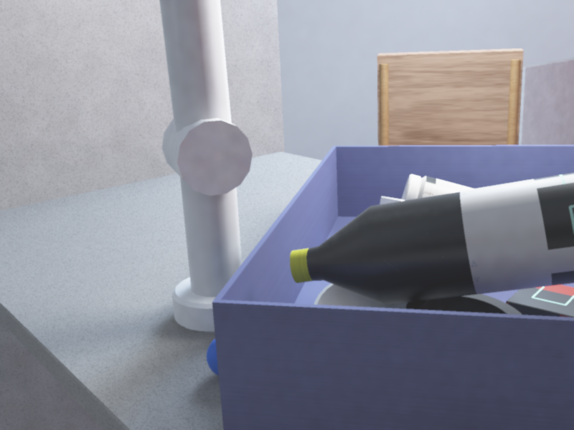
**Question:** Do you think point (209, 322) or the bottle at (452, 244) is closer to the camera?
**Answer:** bottle at (452, 244)

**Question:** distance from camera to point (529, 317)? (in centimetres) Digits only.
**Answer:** 47.0

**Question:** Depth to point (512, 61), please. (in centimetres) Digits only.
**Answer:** 194.6

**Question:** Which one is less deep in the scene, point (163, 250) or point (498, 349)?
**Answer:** point (498, 349)

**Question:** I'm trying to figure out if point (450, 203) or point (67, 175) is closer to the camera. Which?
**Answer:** point (450, 203)

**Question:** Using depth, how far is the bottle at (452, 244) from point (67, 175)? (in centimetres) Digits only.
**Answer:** 97.3

